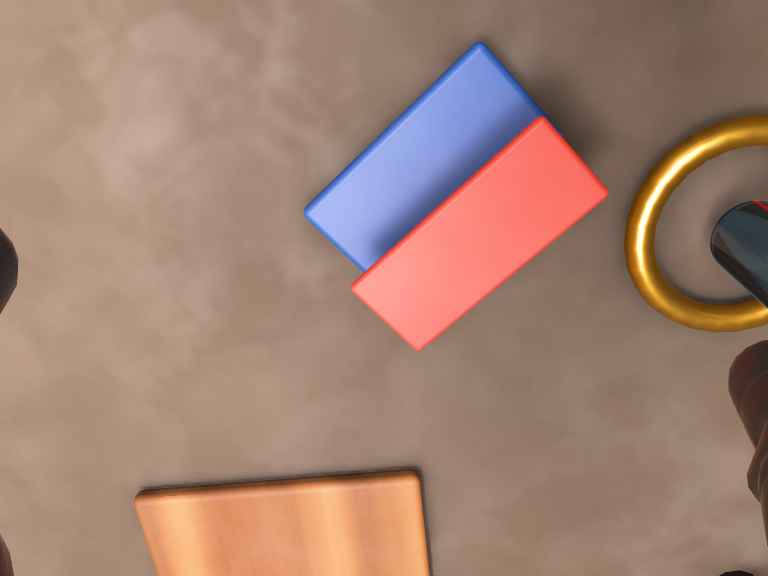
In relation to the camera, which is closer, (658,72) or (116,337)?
(658,72)

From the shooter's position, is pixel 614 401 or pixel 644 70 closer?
pixel 644 70

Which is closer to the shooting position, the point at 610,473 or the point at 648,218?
the point at 648,218

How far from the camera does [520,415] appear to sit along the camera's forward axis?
1.072ft

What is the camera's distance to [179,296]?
0.303 meters

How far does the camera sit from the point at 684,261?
0.964 feet

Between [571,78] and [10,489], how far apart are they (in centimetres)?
32.3

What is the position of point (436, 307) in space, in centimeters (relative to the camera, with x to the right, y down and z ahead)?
(2.0, 0.7, 26.2)

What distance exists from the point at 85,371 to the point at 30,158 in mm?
98

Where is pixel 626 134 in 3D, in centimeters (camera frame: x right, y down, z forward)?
(9.4, -5.9, 27.2)

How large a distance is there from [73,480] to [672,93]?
0.321m

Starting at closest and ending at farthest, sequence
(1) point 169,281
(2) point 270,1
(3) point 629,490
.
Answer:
(2) point 270,1 < (1) point 169,281 < (3) point 629,490

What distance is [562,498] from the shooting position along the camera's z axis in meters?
0.347

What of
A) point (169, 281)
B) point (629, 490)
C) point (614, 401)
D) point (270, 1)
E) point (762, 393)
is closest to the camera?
point (762, 393)

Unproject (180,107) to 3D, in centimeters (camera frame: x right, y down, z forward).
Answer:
(-7.8, -6.9, 26.9)

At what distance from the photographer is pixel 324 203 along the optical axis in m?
0.276

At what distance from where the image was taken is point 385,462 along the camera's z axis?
339 millimetres

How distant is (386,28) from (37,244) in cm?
16.9

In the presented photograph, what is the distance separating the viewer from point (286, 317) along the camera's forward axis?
1.006ft

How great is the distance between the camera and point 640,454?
33.5cm

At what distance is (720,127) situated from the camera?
0.859ft

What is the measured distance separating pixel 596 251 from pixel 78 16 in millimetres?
220

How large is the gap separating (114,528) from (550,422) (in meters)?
0.225
